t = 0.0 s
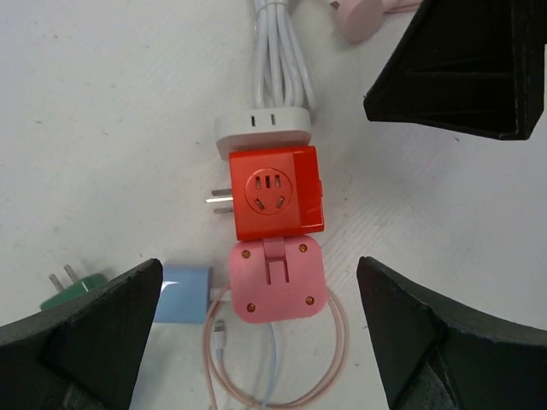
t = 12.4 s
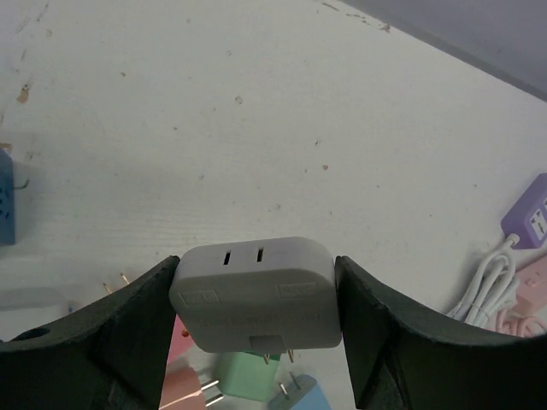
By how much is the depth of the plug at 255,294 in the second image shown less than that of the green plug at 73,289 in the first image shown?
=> 4.6 inches
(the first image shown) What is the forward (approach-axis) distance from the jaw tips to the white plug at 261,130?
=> about 3.7 inches
